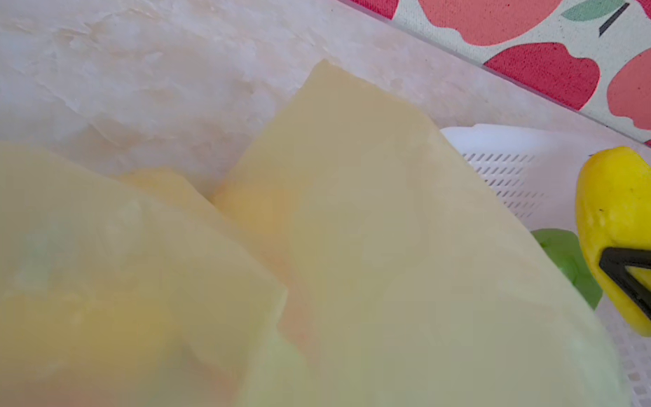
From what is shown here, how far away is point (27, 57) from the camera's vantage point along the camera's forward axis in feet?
1.068

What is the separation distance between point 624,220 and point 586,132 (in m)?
0.376

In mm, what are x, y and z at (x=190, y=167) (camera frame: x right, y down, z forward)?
(-105, -26, 352)

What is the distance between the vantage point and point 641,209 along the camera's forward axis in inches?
13.44

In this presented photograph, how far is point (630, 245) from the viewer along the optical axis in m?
0.341

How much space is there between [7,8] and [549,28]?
603 millimetres

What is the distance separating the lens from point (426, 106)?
534 mm

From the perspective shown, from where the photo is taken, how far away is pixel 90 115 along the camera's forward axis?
33.1cm

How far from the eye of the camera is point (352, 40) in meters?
0.521

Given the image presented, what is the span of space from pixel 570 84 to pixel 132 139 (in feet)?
2.042

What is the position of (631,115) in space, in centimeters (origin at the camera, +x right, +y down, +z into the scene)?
(45.6, -12.3, 75.8)

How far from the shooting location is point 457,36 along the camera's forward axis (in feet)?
2.090

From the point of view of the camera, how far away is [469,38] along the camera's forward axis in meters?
0.638

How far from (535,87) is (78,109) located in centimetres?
62.0

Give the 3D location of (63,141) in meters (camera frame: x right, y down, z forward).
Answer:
(-0.182, -0.040, 0.312)

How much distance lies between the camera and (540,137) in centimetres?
40.8
